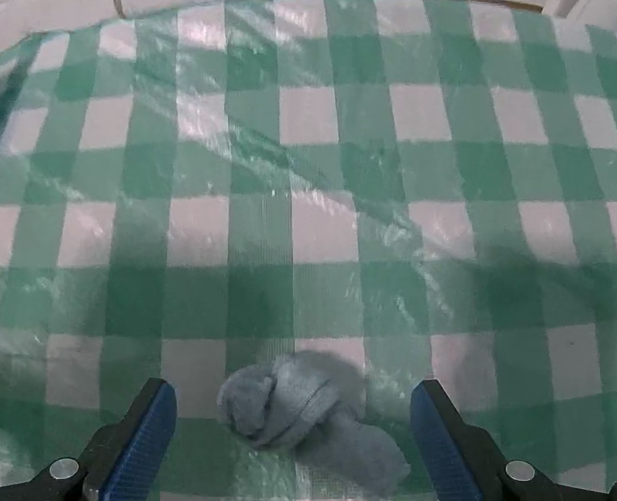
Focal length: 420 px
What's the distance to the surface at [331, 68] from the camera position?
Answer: Around 21 centimeters.
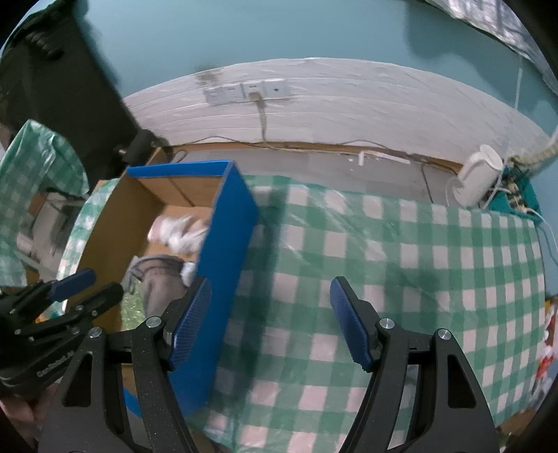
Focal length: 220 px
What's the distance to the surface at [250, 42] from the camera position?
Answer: Around 50 centimeters.
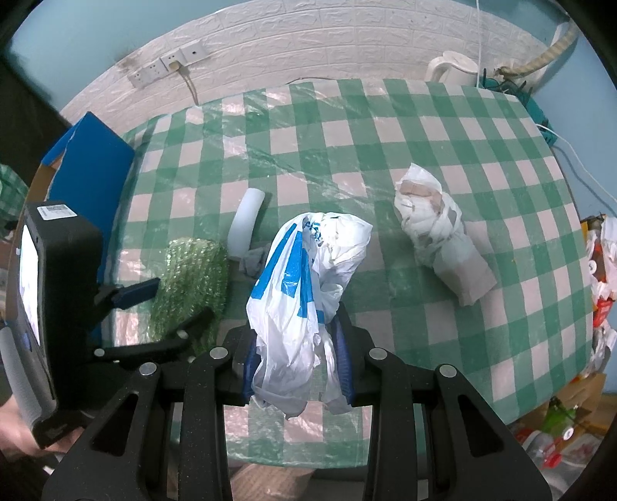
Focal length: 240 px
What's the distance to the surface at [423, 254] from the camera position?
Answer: Around 17 centimeters.
